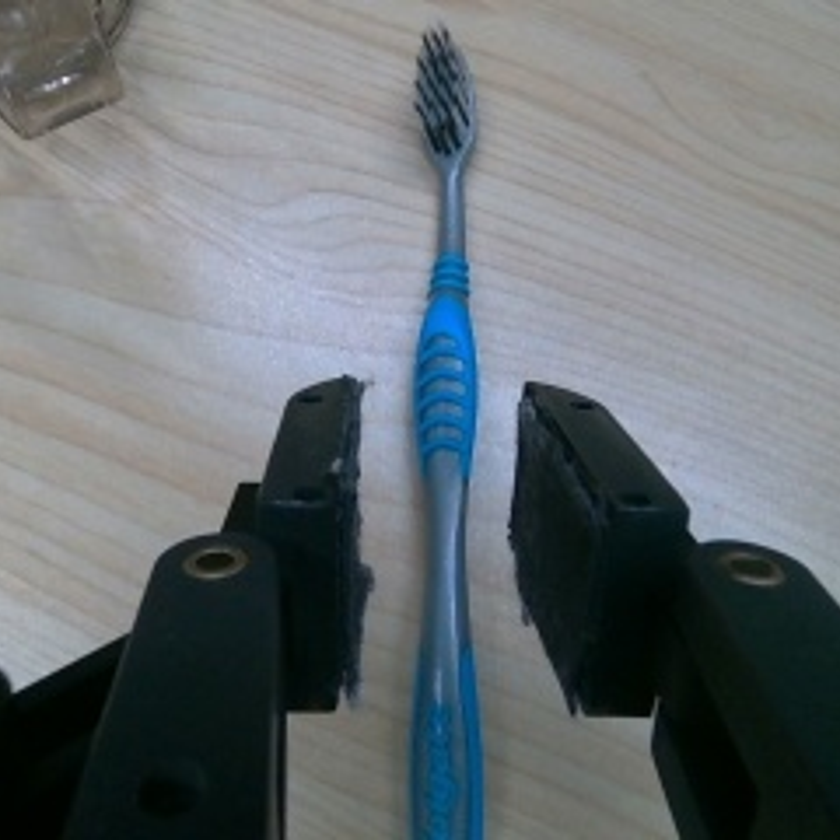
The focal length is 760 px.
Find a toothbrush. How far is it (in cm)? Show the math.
Position in the image: (446, 715)
Opposite edges: (418, 434), (474, 434)
Apparent size = 474 − 418 = 56 px
Real size ≈ 1.1 cm
Distance from the camera = focal length × real size / apparent size = 760 × 1.1 / 56 = 14.9 cm
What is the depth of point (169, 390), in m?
0.160
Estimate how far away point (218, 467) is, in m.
0.156
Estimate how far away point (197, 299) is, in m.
0.167
